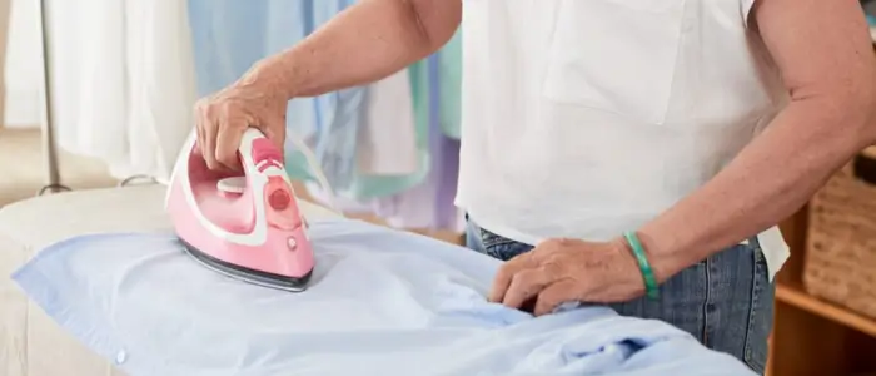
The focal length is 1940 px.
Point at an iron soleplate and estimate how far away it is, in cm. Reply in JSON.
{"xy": [248, 272], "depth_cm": 226.1}
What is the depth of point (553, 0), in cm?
224.7
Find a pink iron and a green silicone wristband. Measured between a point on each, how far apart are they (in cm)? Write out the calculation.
Pink iron: at (242, 216), depth ≈ 233.1 cm
Green silicone wristband: at (643, 265), depth ≈ 209.2 cm
Difference in the image plane ≈ 45.9 cm
Depth difference = 233.1 − 209.2 = 23.9 cm
Straight-line distance = √(difference in the image plane² + depth difference²) = √(45.9² + 23.9²) = 51.7 cm
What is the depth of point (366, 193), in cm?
341.3
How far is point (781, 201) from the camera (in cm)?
208.4
